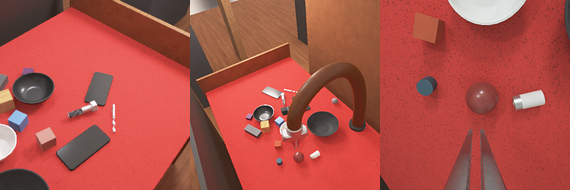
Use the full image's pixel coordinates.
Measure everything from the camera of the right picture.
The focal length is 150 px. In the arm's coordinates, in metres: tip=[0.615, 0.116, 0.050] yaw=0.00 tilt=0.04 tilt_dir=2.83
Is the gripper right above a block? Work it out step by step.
Block: at (428, 28)
Spot straight below the gripper: (478, 106)
Error right in the picture ≈ -0.075 m
Error up in the picture ≈ 0.110 m
Picture right, in the arm's axes = (cos(yaw), sin(yaw)) = (cos(0.00), sin(0.00)) = (1.000, 0.000)
Picture up, in the arm's axes = (-sin(yaw), cos(yaw)) = (0.000, 1.000)
Move = error right * picture right + error up * picture up = -0.075 * (1.000, 0.000) + 0.110 * (0.000, 1.000) = (-0.075, 0.110) m
Goal = tip + move = (0.615, 0.116) + (-0.075, 0.110) = (0.540, 0.226) m
Distance to move = sqrt((-0.075)^2 + 0.110^2) = 0.133 m
Lined up (within 0.02 m)? 0.133 >= 0.02, so no
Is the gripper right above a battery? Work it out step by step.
Battery: at (528, 100)
Spot straight below the gripper: (478, 106)
Error right in the picture ≈ 0.085 m
Error up in the picture ≈ 0.000 m
Picture right, in the arm's axes = (cos(yaw), sin(yaw)) = (cos(0.00), sin(0.00)) = (1.000, 0.000)
Picture up, in the arm's axes = (-sin(yaw), cos(yaw)) = (0.000, 1.000)
Move = error right * picture right + error up * picture up = 0.085 * (1.000, 0.000) + 0.000 * (0.000, 1.000) = (0.085, 0.000) m
Goal = tip + move = (0.615, 0.116) + (0.085, 0.000) = (0.700, 0.116) m
Distance to move = sqrt(0.085^2 + 0.000^2) = 0.085 m
Lined up (within 0.02 m)? 0.085 >= 0.02, so no
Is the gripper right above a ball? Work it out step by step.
Ball: at (482, 97)
Spot straight below the gripper: (478, 106)
Error right in the picture ≈ 0.005 m
Error up in the picture ≈ 0.014 m
Picture right, in the arm's axes = (cos(yaw), sin(yaw)) = (cos(0.00), sin(0.00)) = (1.000, 0.000)
Picture up, in the arm's axes = (-sin(yaw), cos(yaw)) = (0.000, 1.000)
Move = error right * picture right + error up * picture up = 0.005 * (1.000, 0.000) + 0.014 * (0.000, 1.000) = (0.005, 0.014) m
Goal = tip + move = (0.615, 0.116) + (0.005, 0.014) = (0.620, 0.130) m
Distance to move = sqrt(0.005^2 + 0.014^2) = 0.015 m
Lined up (within 0.02 m)? 0.015 < 0.02, so yes
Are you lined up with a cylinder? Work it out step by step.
Cylinder: at (426, 85)
Spot straight below the gripper: (478, 106)
Error right in the picture ≈ -0.089 m
Error up in the picture ≈ 0.020 m
Picture right, in the arm's axes = (cos(yaw), sin(yaw)) = (cos(0.00), sin(0.00)) = (1.000, 0.000)
Picture up, in the arm's axes = (-sin(yaw), cos(yaw)) = (0.000, 1.000)
Move = error right * picture right + error up * picture up = -0.089 * (1.000, 0.000) + 0.020 * (0.000, 1.000) = (-0.089, 0.020) m
Goal = tip + move = (0.615, 0.116) + (-0.089, 0.020) = (0.526, 0.136) m
Distance to move = sqrt((-0.089)^2 + 0.020^2) = 0.091 m
Lined up (within 0.02 m)? 0.091 >= 0.02, so no
